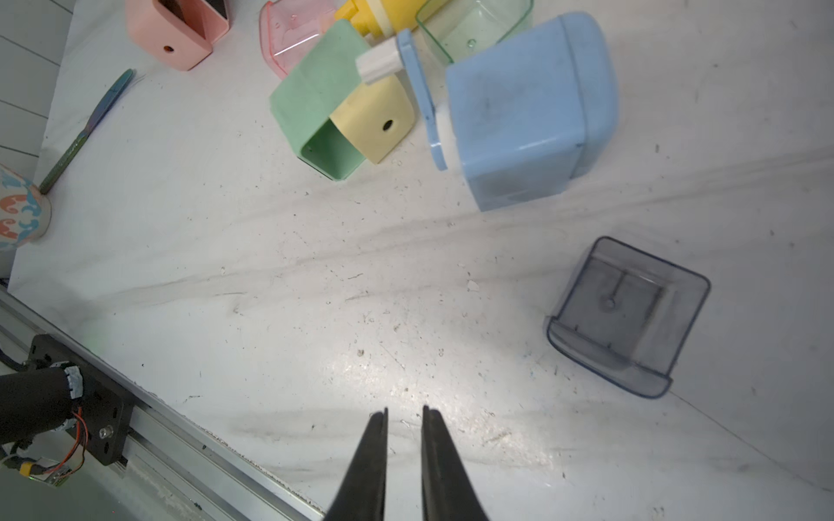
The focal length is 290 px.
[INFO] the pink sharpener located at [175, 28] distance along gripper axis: 269 mm
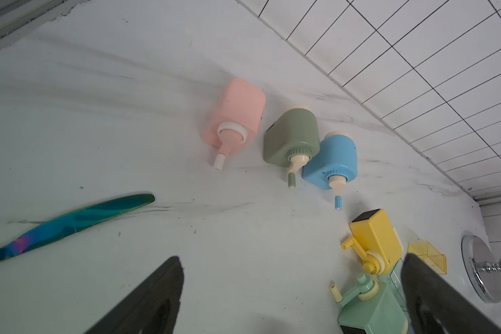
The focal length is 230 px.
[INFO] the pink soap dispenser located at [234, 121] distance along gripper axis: 178 mm
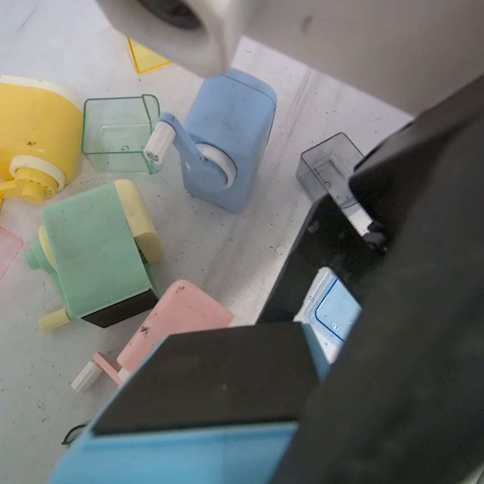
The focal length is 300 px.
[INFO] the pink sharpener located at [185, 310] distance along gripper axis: 93 mm
